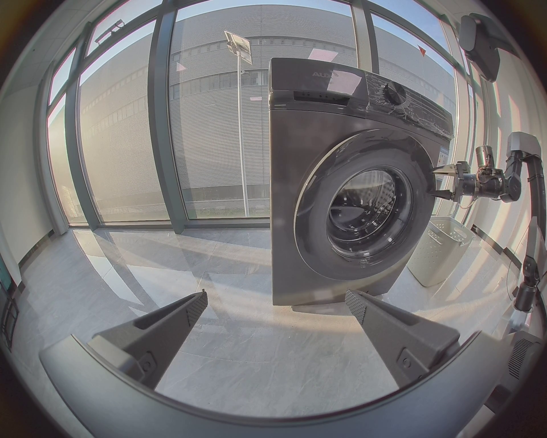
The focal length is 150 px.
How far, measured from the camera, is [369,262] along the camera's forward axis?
467mm

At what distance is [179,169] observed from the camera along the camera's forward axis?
1.01 meters

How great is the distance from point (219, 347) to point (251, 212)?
3.134 feet

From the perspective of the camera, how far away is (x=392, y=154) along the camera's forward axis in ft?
0.96

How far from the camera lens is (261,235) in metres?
1.11

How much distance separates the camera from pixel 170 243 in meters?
1.00

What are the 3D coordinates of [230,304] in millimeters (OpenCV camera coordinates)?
(-202, 398, 611)

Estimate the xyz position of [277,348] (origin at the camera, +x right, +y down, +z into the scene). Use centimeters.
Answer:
(1.3, 48.8, 44.1)

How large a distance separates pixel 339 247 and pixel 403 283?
2.115ft

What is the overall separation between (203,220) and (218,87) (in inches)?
40.89

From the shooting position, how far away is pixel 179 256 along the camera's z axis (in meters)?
0.88

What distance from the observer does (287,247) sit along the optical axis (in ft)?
1.41

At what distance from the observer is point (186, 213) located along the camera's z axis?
1191mm

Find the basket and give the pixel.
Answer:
(442, 251)

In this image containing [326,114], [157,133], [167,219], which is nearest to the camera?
[326,114]

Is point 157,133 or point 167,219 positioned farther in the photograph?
point 167,219

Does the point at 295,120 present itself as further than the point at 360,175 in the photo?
No

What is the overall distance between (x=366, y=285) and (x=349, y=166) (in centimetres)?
53.0
